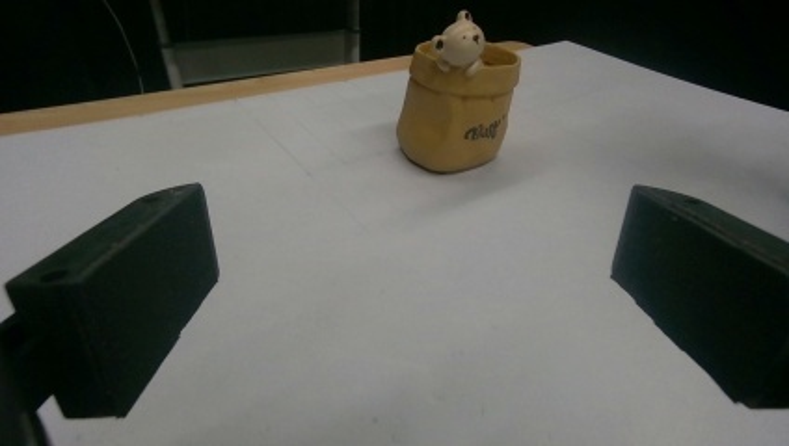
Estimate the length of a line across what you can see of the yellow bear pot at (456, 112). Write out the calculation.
Physical size ≈ 7.6 cm
Edge pixels: (405, 95), (507, 117)
Size in pixels = √((507 − 405)² + (117 − 95)²) = 104 px
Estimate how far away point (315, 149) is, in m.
0.317
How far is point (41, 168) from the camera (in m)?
0.267
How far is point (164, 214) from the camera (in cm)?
6.7
